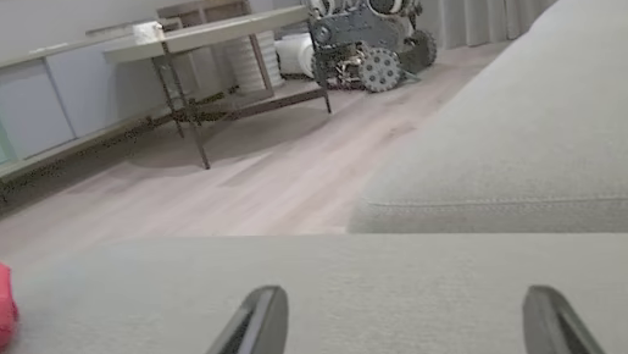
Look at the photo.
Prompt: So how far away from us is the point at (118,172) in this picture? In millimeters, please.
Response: around 2563 millimeters

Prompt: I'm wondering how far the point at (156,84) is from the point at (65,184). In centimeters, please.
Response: around 60.6 centimeters

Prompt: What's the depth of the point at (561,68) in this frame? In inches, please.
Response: around 34.0 inches

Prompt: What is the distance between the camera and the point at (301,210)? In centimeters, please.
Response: around 163.9 centimeters

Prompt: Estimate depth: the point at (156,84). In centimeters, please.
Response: around 286.1 centimeters

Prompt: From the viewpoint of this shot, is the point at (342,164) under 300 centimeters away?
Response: yes

